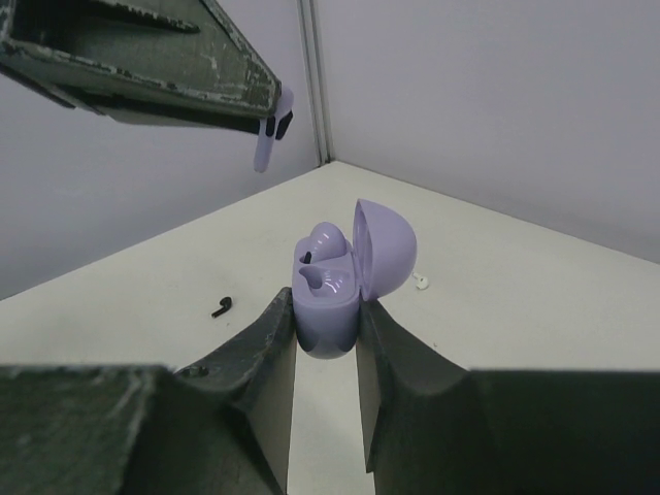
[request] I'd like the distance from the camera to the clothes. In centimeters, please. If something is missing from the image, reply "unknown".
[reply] unknown
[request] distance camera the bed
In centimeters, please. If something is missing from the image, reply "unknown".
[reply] unknown
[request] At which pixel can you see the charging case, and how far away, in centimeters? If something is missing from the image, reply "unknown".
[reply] 330,294, 12 centimeters
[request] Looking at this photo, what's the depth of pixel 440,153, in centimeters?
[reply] About 70 centimeters.
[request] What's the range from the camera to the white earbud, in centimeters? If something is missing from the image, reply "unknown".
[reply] About 50 centimeters.
